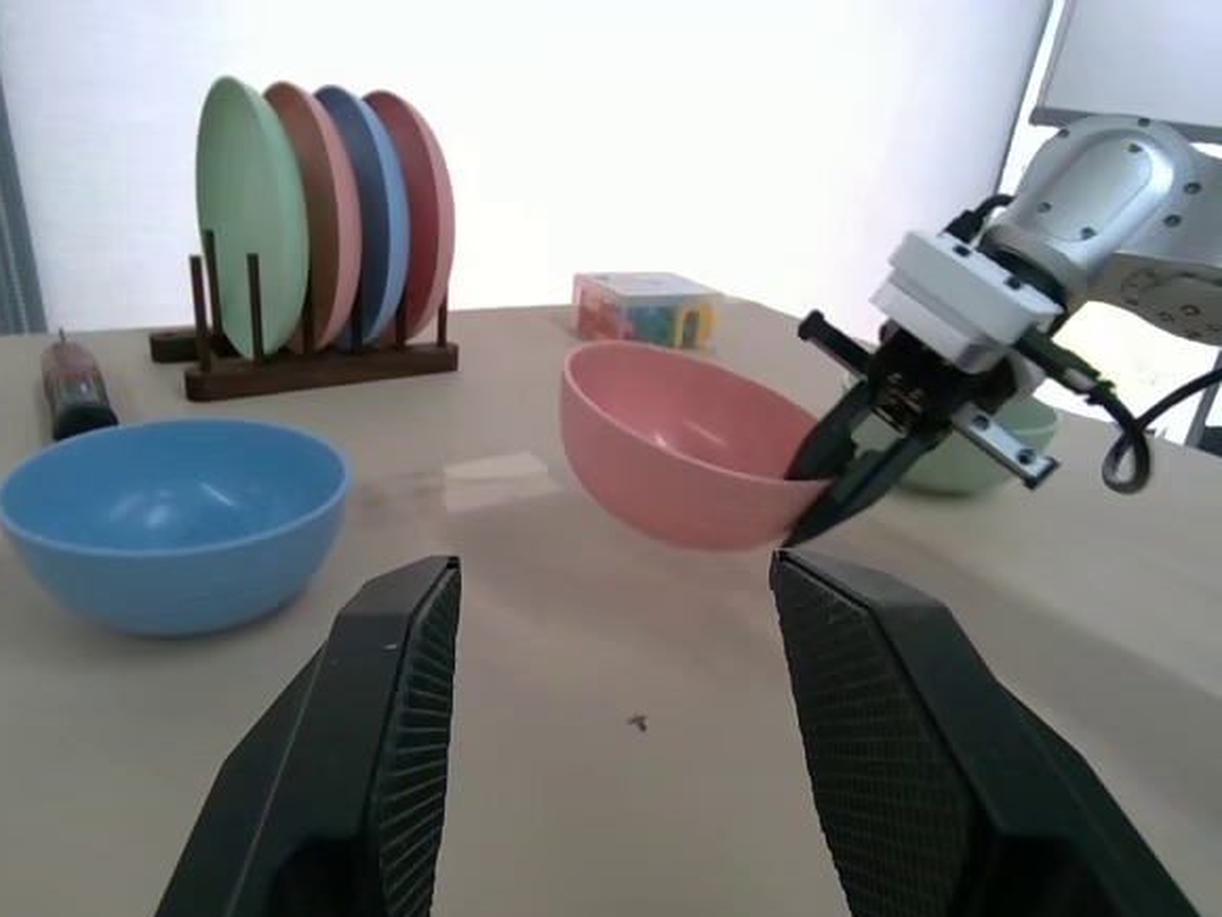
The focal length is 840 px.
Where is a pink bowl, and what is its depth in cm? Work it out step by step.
Pixel: (708, 473)
Edge pixels: (561, 401), (809, 501)
Apparent size = sqrt((809 - 561)^2 + (501 - 401)^2) = 267 px
True size: about 12.1 cm
Depth = focal length * true size / apparent size = 840 * 12.1 / 267 = 38.1 cm
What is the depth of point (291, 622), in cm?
35.2
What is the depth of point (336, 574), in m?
0.39
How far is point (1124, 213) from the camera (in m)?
0.32
